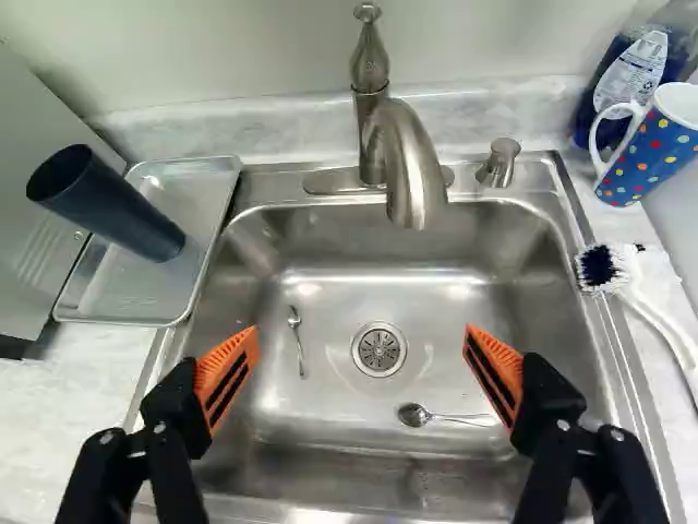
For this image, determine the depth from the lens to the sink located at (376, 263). The image puts the sink located at (376, 263) at a depth of 58.4 cm.
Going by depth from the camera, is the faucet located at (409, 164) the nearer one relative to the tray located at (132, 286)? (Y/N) Y.
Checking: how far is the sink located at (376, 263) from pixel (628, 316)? As the crow flies, the sink located at (376, 263) to pixel (628, 316) is 40.5 cm.
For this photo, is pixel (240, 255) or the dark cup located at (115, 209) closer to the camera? Comparing pixel (240, 255) with the dark cup located at (115, 209), the nearer to the camera is the dark cup located at (115, 209).
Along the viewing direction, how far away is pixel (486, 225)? The z-distance from the camera to pixel (486, 225) is 45.7 cm.
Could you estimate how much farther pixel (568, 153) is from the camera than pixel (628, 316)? Taking pixel (628, 316) as the reference, pixel (568, 153) is farther away by 12.3 cm.
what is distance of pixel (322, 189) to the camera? The z-distance from the camera to pixel (322, 189) is 45.5 cm.
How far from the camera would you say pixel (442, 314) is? Pixel (442, 314) has a depth from the camera of 55.6 cm.
